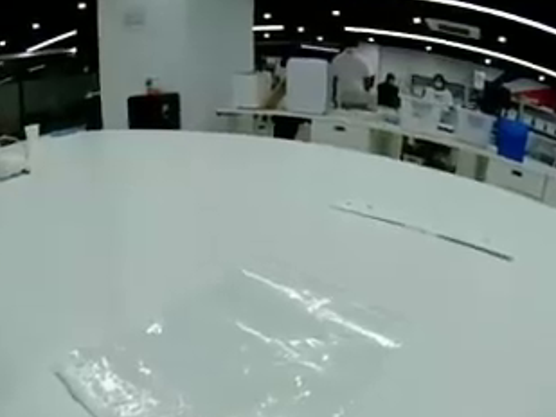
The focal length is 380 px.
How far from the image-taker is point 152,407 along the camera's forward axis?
0.20 m

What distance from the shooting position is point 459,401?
0.22 m

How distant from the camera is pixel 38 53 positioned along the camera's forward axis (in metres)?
4.17

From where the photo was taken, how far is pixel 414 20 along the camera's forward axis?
16.140 feet

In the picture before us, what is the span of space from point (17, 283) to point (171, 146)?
0.81m

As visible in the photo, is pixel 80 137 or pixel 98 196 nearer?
pixel 98 196

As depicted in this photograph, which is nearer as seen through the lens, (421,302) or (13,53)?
(421,302)

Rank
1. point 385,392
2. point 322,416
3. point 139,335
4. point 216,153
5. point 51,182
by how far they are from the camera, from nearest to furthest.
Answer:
point 322,416 < point 385,392 < point 139,335 < point 51,182 < point 216,153

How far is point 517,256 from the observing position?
513 mm

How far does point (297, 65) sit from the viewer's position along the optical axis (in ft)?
7.77

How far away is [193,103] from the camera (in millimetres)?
2506

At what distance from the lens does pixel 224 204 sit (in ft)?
1.90

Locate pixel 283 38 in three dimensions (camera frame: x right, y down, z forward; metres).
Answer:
(0.161, -2.542, 5.241)

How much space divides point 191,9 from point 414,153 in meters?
3.02

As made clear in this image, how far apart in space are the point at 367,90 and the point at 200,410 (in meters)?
3.99

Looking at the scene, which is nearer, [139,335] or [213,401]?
[213,401]

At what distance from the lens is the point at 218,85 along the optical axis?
2688 millimetres

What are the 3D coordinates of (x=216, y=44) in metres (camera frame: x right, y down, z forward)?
(-0.394, -1.229, 2.582)

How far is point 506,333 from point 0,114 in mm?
5407

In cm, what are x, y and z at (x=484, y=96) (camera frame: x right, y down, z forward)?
(300.4, -177.1, 477.4)

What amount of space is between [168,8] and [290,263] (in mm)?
2476

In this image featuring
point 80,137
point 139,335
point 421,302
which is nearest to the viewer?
point 139,335

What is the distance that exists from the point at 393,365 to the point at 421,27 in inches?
232.34
